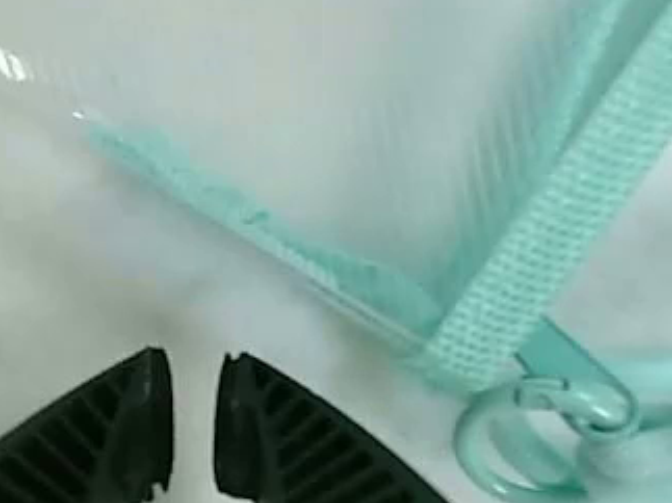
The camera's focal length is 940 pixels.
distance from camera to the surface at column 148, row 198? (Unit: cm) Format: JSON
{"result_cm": 16.0}
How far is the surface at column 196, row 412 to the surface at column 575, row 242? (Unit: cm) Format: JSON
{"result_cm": 6.8}
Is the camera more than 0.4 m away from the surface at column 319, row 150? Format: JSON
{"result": false}
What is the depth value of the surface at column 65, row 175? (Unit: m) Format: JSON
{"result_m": 0.156}
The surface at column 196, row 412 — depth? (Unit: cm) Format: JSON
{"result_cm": 15.5}
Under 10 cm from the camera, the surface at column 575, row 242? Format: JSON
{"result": false}
